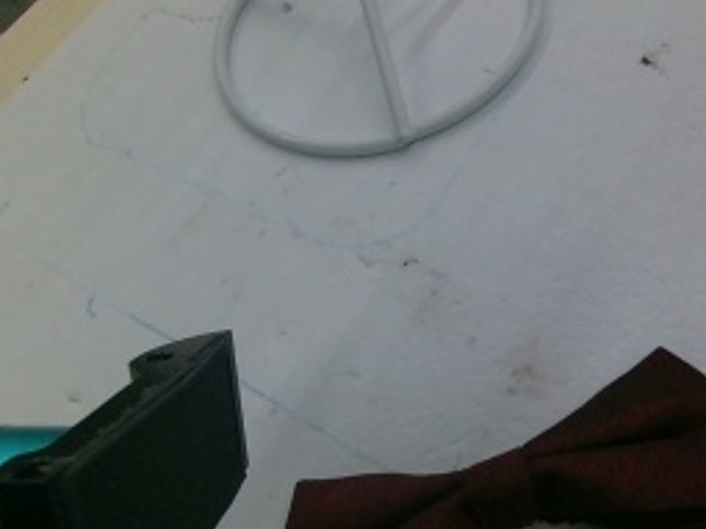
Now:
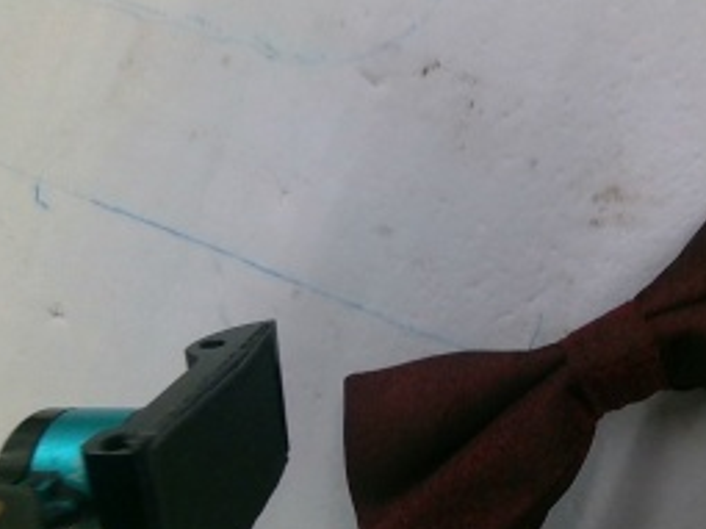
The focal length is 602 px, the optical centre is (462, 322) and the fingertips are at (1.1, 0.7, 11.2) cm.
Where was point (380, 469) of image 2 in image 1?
out of view
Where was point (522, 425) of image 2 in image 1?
out of view
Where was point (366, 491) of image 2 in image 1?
out of view
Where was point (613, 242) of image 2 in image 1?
[522, 407]
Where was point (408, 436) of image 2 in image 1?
out of view
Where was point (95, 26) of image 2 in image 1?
[172, 195]
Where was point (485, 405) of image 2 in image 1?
[398, 512]
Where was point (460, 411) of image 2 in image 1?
[378, 515]
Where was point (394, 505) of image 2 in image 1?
out of view
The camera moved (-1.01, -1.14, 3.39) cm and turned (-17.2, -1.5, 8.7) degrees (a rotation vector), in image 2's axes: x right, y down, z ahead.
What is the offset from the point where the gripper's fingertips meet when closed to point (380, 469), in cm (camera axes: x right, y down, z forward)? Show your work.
Match in image 1: out of view, so can't triangulate
Estimated depth ≈ 10.6 cm
Right of the camera = (x − centre x) × depth ÷ focal length = (380 − 462) × 10.6 ÷ 602 = -1.4 cm
Down from the camera = (y − centre y) × depth ÷ focal length = (469 − 322) × 10.6 ÷ 602 = 2.6 cm
From the fingertips = (right, down, depth) − fingertips = (-1.4, 2.6, 10.6) − (1.1, 0.7, 11.2) = (-2.5, 1.9, -0.6) cm
Between the fingers? maybe
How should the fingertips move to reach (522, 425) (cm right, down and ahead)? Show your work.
Match in image 1: out of view, so can't triangulate
Estimated depth ≈ 9.6 cm
Right of the camera = (x − centre x) × depth ÷ focal length = (522 − 462) × 9.6 ÷ 602 = 1.0 cm
Down from the camera = (y − centre y) × depth ÷ focal length = (425 − 322) × 9.6 ÷ 602 = 1.6 cm
From the fingertips = (right, down, depth) − fingertips = (1.0, 1.6, 9.6) − (1.1, 0.7, 11.2) = (-0.1, 0.9, -1.6) cm
Between the fingers? yes
